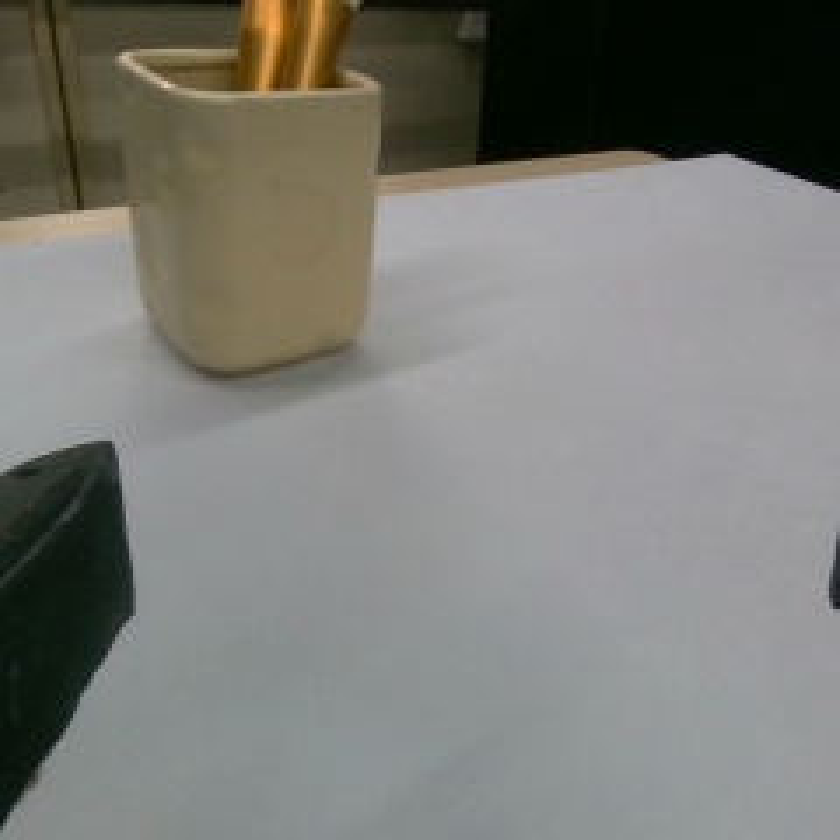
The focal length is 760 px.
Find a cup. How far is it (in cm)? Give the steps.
Pixel: (253, 201)
Edge pixels: (250, 92), (250, 369)
Size in pixels = 369 - 92 = 277 px
Actual size: about 10.3 cm
Distance from the camera = focal length * actual size / size in pixels = 760 * 10.3 / 277 = 28.3 cm
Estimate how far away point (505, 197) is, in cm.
53.3
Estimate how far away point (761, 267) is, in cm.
46.5
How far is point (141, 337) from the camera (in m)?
0.327
